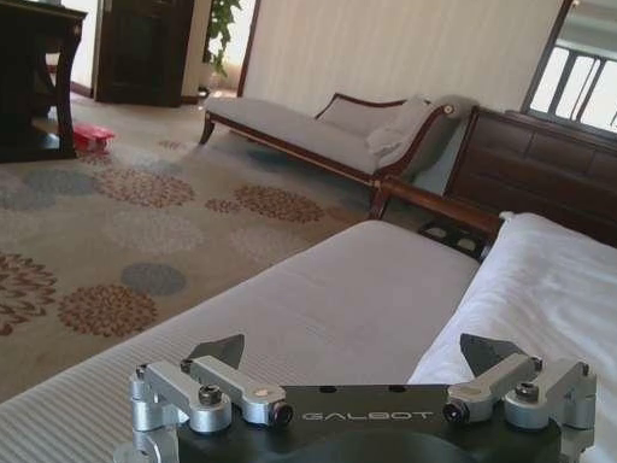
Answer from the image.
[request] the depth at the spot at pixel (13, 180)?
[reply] 234.7 cm
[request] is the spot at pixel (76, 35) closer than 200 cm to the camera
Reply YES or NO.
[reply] NO
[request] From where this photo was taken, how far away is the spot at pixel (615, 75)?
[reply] 292.5 cm
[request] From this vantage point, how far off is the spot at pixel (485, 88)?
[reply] 335.3 cm
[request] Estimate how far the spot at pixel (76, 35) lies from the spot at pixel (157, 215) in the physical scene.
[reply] 107.7 cm
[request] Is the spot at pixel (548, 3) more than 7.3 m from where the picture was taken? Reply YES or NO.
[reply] NO
